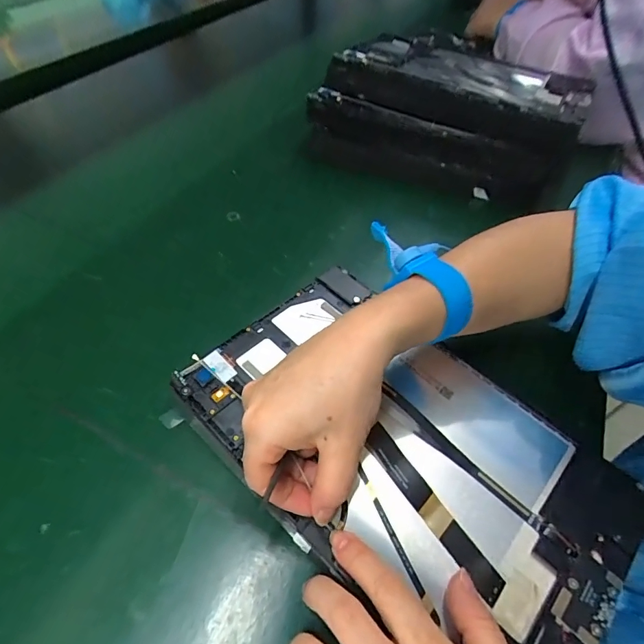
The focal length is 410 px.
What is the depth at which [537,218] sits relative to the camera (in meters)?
0.245

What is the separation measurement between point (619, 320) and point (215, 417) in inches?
8.55

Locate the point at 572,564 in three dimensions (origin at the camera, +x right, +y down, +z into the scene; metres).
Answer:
(0.121, 0.117, 0.198)

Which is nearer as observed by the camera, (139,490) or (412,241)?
(139,490)

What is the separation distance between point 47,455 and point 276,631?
0.157m

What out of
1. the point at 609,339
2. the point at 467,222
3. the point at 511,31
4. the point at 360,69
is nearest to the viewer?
the point at 609,339

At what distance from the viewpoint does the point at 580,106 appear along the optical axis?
1.229 feet

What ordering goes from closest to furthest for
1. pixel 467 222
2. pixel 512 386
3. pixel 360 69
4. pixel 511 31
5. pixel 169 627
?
pixel 169 627 < pixel 512 386 < pixel 360 69 < pixel 467 222 < pixel 511 31

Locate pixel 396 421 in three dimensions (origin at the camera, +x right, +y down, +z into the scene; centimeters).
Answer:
(4.6, 6.2, 25.2)

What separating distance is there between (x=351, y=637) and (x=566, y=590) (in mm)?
107

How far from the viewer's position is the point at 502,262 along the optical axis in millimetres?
220

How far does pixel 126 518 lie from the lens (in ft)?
0.699

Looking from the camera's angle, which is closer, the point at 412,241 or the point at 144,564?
the point at 144,564

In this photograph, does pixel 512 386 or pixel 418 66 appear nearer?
pixel 512 386

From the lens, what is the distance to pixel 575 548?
0.664ft

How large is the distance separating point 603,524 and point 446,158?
0.319m

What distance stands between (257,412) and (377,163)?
0.322 m

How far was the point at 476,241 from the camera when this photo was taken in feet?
0.760

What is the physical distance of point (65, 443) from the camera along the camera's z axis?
0.235m

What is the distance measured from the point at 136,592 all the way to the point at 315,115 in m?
0.416

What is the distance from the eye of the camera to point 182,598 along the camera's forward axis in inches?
7.62

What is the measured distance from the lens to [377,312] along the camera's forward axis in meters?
0.201

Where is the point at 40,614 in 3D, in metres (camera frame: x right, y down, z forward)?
(-0.129, 0.134, 0.188)
